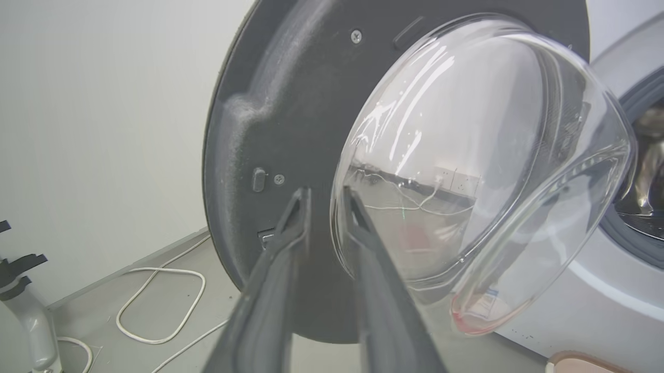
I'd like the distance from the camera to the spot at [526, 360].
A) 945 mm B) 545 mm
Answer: B)
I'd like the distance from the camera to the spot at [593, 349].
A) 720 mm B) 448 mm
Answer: B)
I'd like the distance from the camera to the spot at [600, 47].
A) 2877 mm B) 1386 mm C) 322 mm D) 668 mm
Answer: C)
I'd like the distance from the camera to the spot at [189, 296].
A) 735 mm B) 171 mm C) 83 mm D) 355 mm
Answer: A)
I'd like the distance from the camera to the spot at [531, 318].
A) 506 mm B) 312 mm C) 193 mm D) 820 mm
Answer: A)
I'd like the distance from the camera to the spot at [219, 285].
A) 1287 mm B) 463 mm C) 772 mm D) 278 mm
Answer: C)
